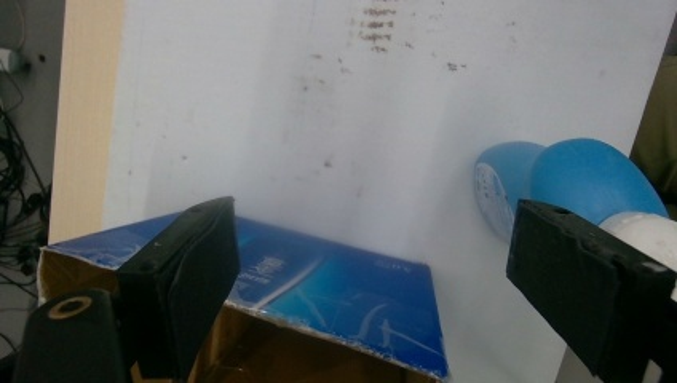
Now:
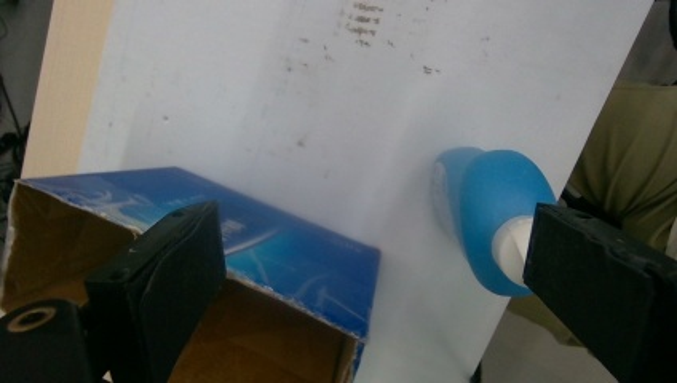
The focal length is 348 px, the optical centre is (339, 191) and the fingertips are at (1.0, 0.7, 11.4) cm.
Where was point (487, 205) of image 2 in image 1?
[569, 203]
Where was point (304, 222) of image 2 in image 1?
[343, 247]
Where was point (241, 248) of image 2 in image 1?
[287, 288]
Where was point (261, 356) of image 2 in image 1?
out of view
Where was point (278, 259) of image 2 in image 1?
[328, 295]
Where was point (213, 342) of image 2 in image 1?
out of view
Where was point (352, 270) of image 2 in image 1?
[407, 294]
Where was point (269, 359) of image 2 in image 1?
out of view
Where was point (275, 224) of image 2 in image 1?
[314, 254]
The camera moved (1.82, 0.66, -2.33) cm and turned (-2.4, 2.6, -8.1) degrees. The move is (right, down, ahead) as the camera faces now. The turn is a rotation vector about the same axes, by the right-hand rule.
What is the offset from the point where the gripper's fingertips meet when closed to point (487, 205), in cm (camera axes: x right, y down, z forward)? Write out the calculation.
Same point in image 1: (569, 203)
Lens distortion: small
Without the rotation = (569, 203) rotated by (2.4, -2.6, 8.1) degrees = (544, 219)
Parallax in x = 544 − 487 = 57 px
Pixels from centre = 544 − 339 = 205 px
Depth = (focal length × move right − pixels from centre × move ahead) / parallax = (348 × 1.82 − 205 × (-2.33)) / 57 = (633.36 − (-477.65)) / 57 = 1111.01 / 57 = 19.5 cm
Right of the camera = (x − centre x) × depth / focal length = (487 − 339) × 19.5 / 348 = 8.3 cm
Down from the camera = (y − centre y) × depth / focal length = (205 − 191) × 19.5 / 348 = 0.8 cm
Offset = (right, down, depth) − fingertips = (8.3, 0.8, 19.5) − (1.0, 0.7, 11.4) = (7.3, 0.1, 8.1) cm
Is that point where the fingertips would close? no
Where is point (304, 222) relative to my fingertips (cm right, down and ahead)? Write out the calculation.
Same point in image 1: (343, 247)
Lens distortion: small
Without the rotation = (343, 247) rotated by (2.4, -2.6, 8.1) degrees = (320, 231)
Parallax in x = 320 − 304 = 16 px
Pixels from centre = 320 − 339 = -19 px
Depth = (focal length × move right − pixels from centre × move ahead) / parallax = (348 × 1.82 − (-19) × (-2.33)) / 16 = (633.36 − 44.27) / 16 = 589.09 / 16 = 36.8 cm
Right of the camera = (x − centre x) × depth / focal length = (304 − 339) × 36.8 / 348 = -3.7 cm
Down from the camera = (y − centre y) × depth / focal length = (222 − 191) × 36.8 / 348 = 3.3 cm
Offset = (right, down, depth) − fingertips = (-3.7, 3.3, 36.8) − (1.0, 0.7, 11.4) = (-4.7, 2.6, 25.4) cm
Is that point where the fingertips would close? no
